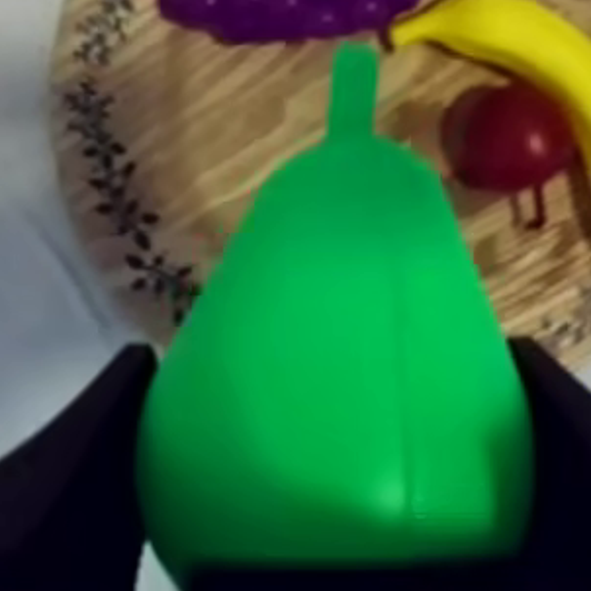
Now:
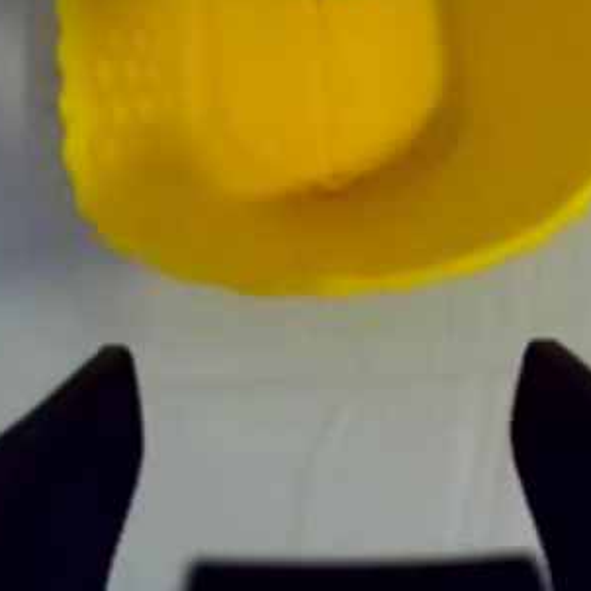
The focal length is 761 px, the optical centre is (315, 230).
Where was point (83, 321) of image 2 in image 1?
out of view
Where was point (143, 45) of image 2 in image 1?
out of view
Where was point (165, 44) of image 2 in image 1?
out of view
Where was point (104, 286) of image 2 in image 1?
out of view
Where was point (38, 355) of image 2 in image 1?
out of view
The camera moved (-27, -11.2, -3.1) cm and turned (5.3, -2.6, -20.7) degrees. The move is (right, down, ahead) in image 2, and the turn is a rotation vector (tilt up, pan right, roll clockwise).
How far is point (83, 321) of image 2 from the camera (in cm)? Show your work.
Same point in image 1: out of view, so can't triangulate
Estimated depth ~ 35.2 cm
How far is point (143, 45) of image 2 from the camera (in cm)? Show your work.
Same point in image 1: out of view, so can't triangulate
Estimated depth ~ 30.1 cm
